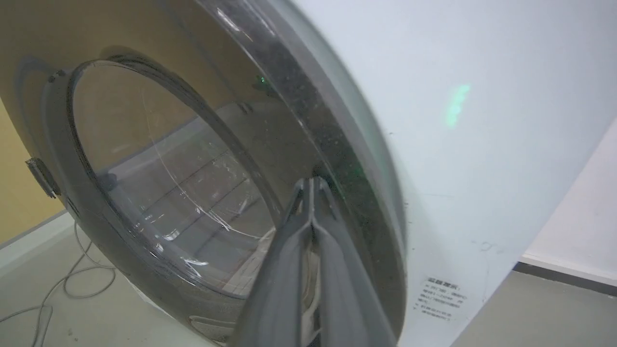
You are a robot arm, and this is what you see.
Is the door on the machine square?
No, the door is round.

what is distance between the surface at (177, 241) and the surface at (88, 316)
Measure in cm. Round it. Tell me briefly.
~55 cm

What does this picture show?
A wrist-camera view of a gripper beside the open round door of a white machine that looks like a front-load washer, with a cable on the floor behind it.

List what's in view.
A white machine with an open round clear-windowed door, a printed label, the gripper's fingers, a cable, a grey floor and parts of the walls.

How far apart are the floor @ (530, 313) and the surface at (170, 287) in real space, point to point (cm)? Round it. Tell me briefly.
They're about 88 cm apart.

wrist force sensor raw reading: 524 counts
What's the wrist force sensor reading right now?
The wrist force sensor reads 524 counts.

